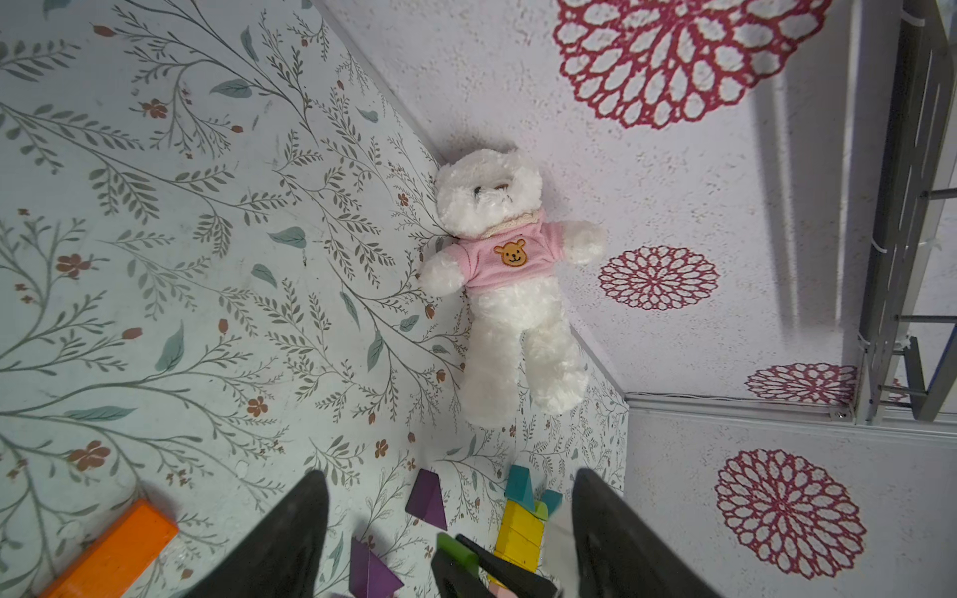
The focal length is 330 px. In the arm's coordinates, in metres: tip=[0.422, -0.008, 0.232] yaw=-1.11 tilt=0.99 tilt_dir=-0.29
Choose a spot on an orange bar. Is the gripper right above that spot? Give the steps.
Orange bar: at (114, 561)
Going straight down, the gripper lands at: (237, 411)
Offset right in the picture ≈ -0.055 m
Offset up in the picture ≈ -0.071 m
Picture right, in the arm's axes = (cos(yaw), sin(yaw)) = (cos(-1.11), sin(-1.11)) = (0.445, -0.896)
Picture up, in the arm's axes = (-sin(yaw), cos(yaw)) = (0.896, 0.445)
Move = offset right × picture right + offset up × picture up = -0.055 × (0.445, -0.896) + (-0.071) × (0.896, 0.445) = (-0.088, 0.018) m
Target = tip + move = (0.422, -0.008) + (-0.088, 0.018) = (0.334, 0.010) m
Length of the move = √((-0.088)² + 0.018²) = 0.090 m
Lined up (within 0.02 m)? 0.090 ≥ 0.02, so no
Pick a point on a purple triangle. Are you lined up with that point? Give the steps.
Purple triangle: at (423, 505)
Going straight down, the gripper lands at: (237, 411)
Offset right in the picture ≈ 0.167 m
Offset up in the picture ≈ -0.098 m
Picture right, in the arm's axes = (cos(yaw), sin(yaw)) = (cos(-1.11), sin(-1.11)) = (0.445, -0.896)
Picture up, in the arm's axes = (-sin(yaw), cos(yaw)) = (0.896, 0.445)
Move = offset right × picture right + offset up × picture up = 0.167 × (0.445, -0.896) + (-0.098) × (0.896, 0.445) = (-0.013, -0.193) m
Target = tip + move = (0.422, -0.008) + (-0.013, -0.193) = (0.409, -0.201) m
Length of the move = √((-0.013)² + (-0.193)²) = 0.193 m
Lined up (within 0.02 m)? 0.193 ≥ 0.02, so no
